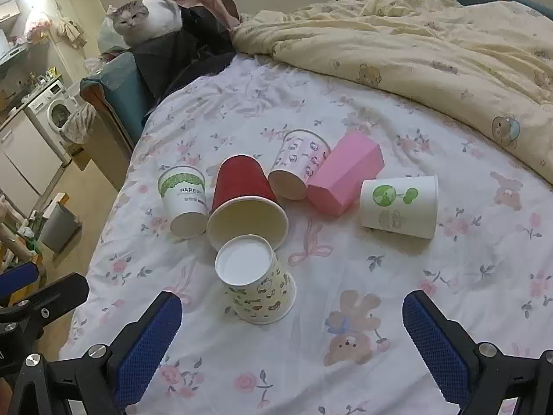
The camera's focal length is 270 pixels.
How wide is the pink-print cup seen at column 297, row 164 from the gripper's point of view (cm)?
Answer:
5.1 centimeters
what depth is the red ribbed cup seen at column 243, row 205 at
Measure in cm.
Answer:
26.2 centimeters
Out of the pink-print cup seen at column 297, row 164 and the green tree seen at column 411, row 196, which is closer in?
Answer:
The green tree
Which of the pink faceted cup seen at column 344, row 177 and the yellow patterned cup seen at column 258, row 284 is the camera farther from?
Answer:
The pink faceted cup
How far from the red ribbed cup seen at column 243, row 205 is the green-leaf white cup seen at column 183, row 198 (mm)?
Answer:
103 millimeters
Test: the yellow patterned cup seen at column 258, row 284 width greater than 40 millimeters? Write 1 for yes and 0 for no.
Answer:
1
